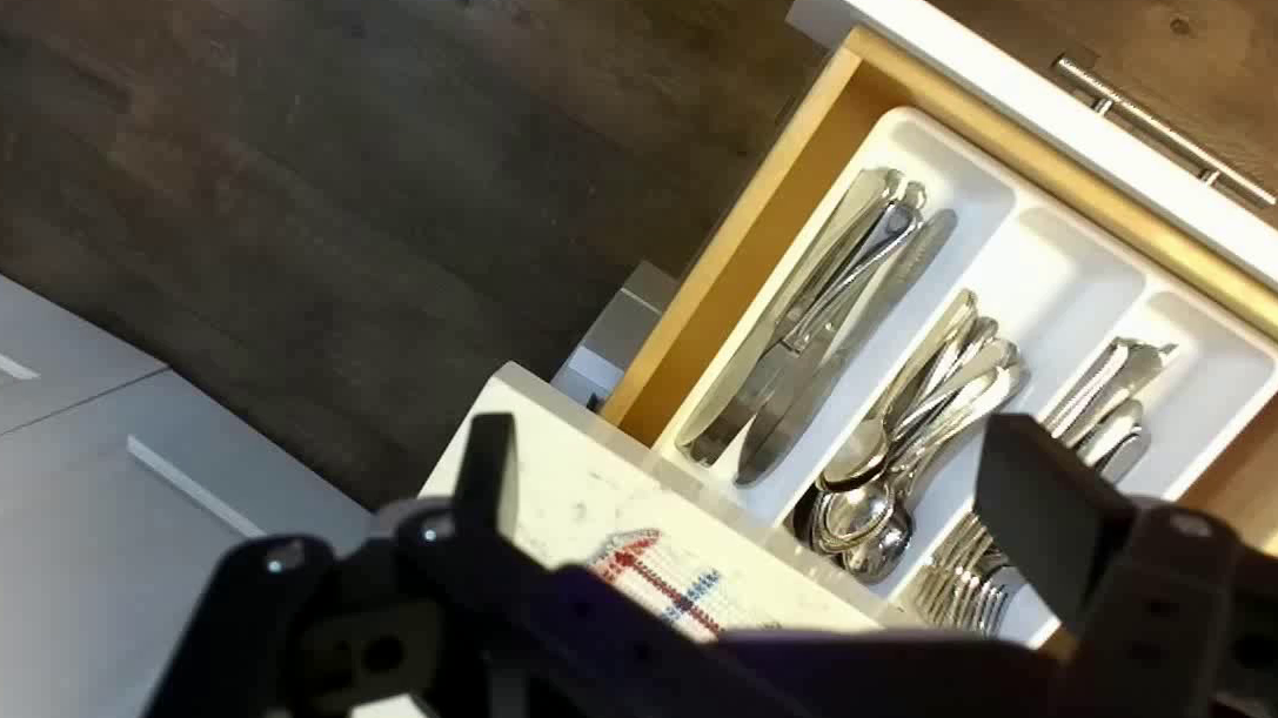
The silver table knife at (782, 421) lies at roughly 23.7 inches from the camera.
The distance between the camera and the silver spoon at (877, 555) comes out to 22.9 inches.
